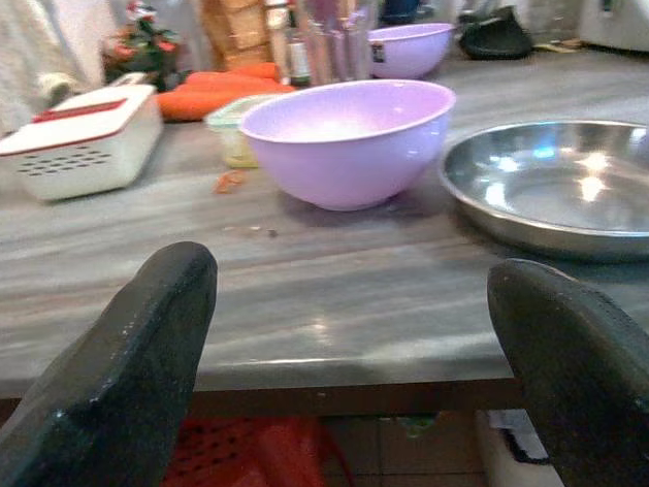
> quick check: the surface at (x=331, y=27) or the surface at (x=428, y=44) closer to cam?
the surface at (x=331, y=27)
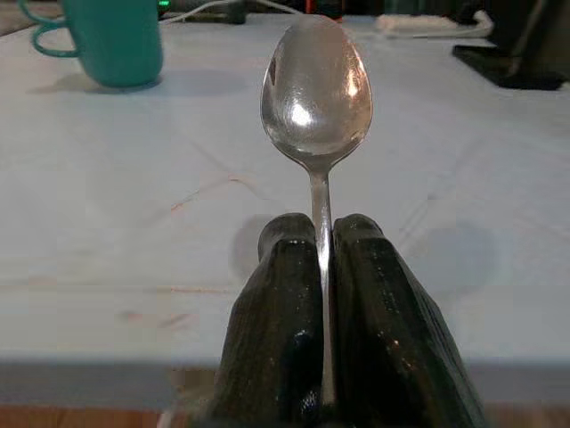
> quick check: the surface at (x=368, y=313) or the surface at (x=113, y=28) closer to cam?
the surface at (x=368, y=313)
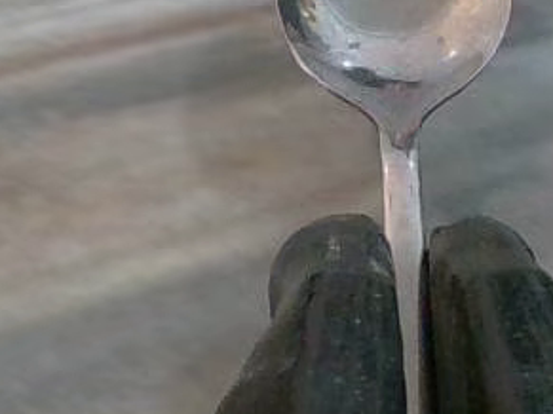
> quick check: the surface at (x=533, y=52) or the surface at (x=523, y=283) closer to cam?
the surface at (x=523, y=283)
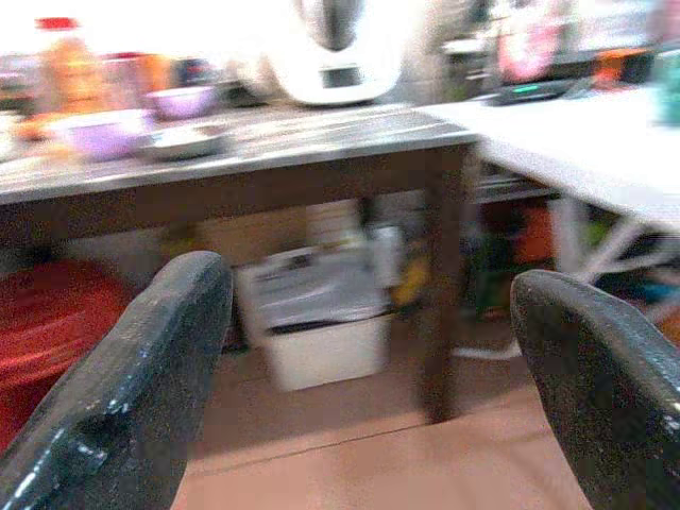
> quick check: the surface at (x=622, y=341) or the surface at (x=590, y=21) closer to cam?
the surface at (x=622, y=341)
